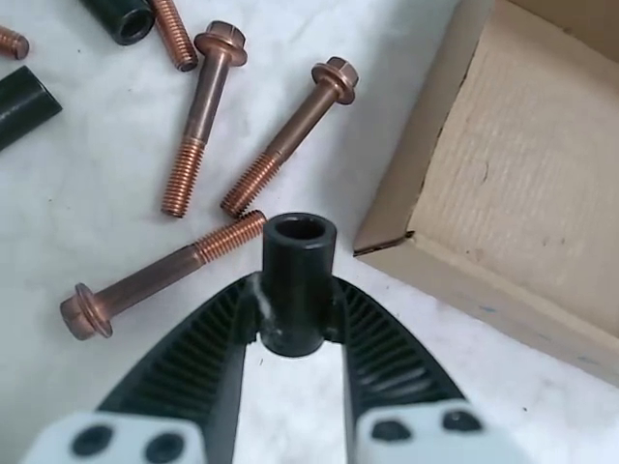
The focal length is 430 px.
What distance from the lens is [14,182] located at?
168 mm

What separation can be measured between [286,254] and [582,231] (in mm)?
179

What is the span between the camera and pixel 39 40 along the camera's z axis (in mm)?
179

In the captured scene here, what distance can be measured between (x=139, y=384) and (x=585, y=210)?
22.3 centimetres

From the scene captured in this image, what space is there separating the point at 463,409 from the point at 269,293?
0.060m

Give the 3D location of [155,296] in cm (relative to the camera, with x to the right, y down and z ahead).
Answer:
(-6.7, 2.6, 17.9)

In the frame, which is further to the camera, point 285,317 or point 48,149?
point 48,149

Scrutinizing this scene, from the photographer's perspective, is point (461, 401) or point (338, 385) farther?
point (338, 385)

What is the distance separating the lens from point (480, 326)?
0.216 meters

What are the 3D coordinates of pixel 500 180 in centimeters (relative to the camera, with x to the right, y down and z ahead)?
(9.1, -2.6, 21.9)

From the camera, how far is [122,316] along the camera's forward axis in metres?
0.175

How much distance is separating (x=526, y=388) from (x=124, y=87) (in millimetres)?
232

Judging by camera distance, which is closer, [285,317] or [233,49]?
[285,317]

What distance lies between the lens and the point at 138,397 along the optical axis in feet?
0.284

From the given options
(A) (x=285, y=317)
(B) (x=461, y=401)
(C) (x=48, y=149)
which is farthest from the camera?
(C) (x=48, y=149)

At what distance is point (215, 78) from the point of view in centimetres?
18.2

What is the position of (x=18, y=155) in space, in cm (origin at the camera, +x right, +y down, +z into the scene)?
(-11.7, -3.0, 17.1)

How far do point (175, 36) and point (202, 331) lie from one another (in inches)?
5.29

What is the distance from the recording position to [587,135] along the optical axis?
230mm

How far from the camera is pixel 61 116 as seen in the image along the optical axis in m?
0.176

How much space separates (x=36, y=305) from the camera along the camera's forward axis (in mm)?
164

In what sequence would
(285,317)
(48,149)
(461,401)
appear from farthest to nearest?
(48,149), (285,317), (461,401)

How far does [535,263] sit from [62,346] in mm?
211
